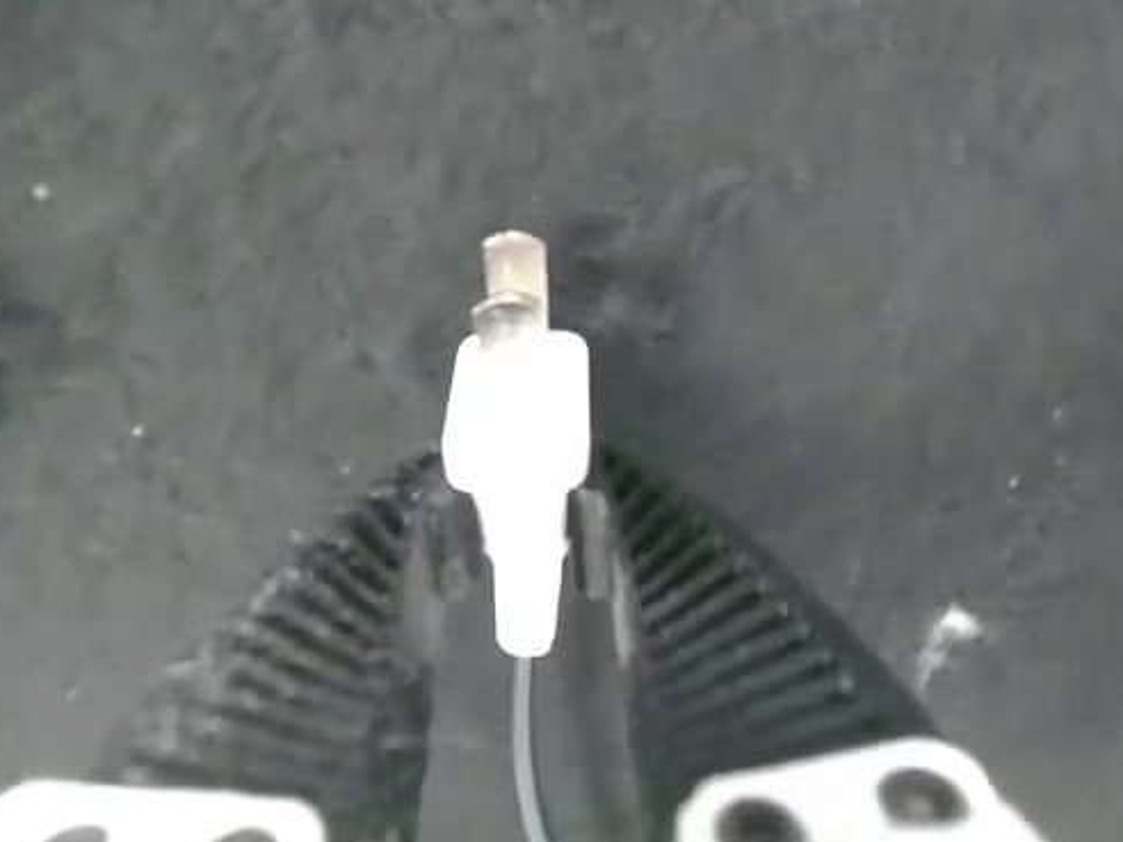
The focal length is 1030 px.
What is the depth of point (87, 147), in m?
0.119
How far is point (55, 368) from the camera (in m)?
0.132
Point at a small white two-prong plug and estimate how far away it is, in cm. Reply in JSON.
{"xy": [519, 421], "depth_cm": 11.0}
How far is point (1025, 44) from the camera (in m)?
0.110
